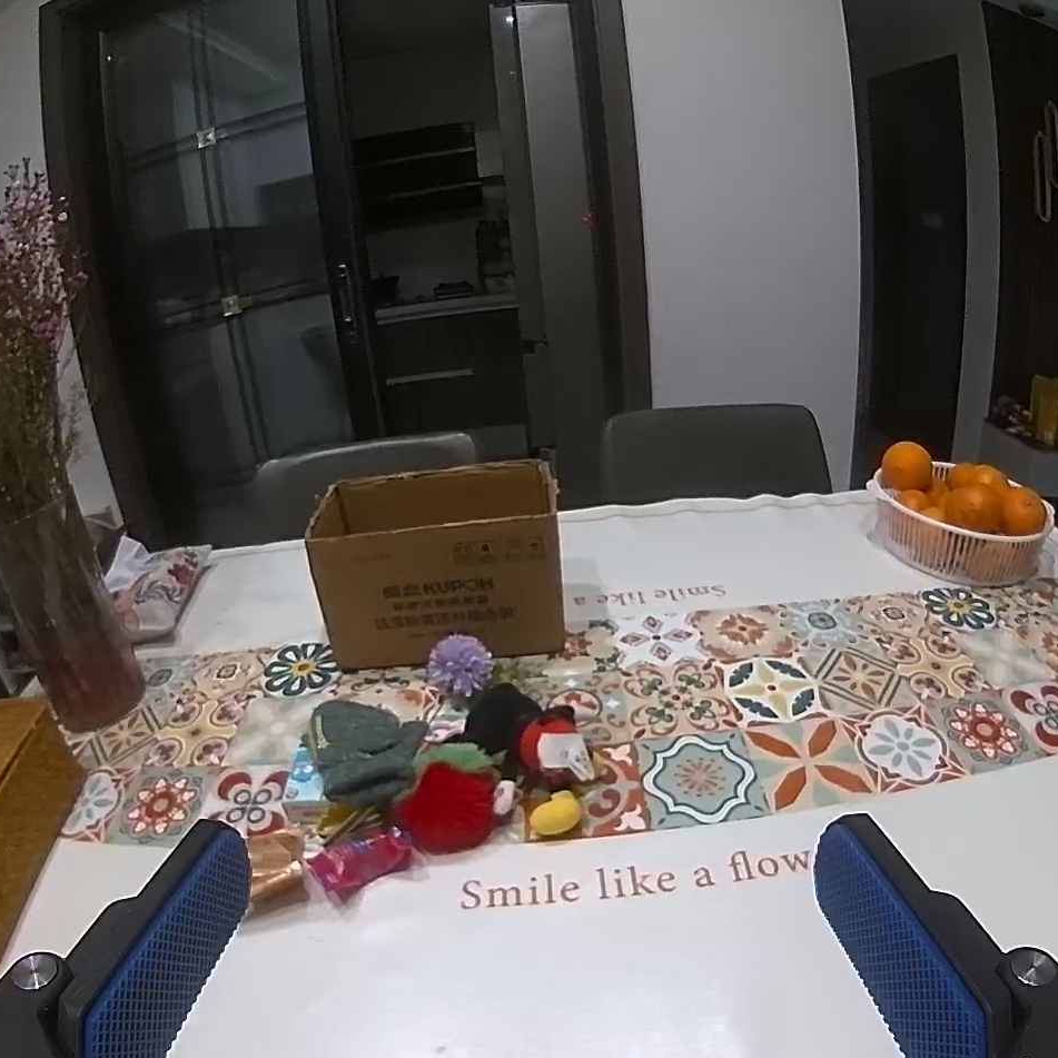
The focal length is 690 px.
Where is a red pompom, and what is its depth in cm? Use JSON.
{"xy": [448, 813], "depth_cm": 46.6}
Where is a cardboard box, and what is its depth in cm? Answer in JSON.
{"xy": [423, 557], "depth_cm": 61.2}
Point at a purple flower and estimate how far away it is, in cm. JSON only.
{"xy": [461, 663], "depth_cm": 59.2}
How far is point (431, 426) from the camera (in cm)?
362.4
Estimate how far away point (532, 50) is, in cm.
137.3
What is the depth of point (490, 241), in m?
3.417
